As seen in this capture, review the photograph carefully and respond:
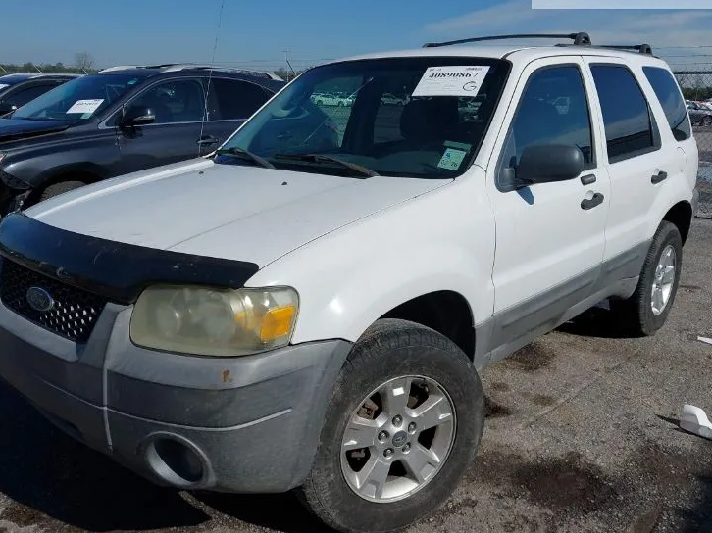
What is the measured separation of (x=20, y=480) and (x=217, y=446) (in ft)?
4.71

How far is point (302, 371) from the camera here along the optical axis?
221 cm

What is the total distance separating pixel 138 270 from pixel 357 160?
4.46ft

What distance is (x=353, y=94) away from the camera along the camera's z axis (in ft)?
12.8

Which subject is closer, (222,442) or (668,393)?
(222,442)

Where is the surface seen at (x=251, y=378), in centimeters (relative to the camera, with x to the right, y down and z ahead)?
(-31, 34, 213)

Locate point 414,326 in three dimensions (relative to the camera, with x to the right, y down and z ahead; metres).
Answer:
(0.22, 0.22, 2.64)

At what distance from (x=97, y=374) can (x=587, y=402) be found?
8.85 feet

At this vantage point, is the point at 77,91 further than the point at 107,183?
Yes

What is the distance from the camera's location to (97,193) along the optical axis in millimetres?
3150

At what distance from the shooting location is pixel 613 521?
9.29 feet

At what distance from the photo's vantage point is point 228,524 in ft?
9.16

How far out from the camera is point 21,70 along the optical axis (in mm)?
35875

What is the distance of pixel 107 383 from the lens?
7.34 feet

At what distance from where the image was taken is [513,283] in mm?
3173

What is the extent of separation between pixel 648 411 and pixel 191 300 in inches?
106

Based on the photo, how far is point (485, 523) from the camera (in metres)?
2.81

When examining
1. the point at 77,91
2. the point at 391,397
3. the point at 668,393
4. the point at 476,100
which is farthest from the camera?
the point at 77,91

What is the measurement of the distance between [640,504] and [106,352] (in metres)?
2.22

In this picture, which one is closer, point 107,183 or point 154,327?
point 154,327

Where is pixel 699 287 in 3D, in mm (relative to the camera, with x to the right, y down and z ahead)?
(2960, 182, 6145)

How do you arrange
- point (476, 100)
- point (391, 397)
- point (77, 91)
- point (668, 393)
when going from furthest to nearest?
point (77, 91)
point (668, 393)
point (476, 100)
point (391, 397)

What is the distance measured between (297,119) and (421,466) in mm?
2027
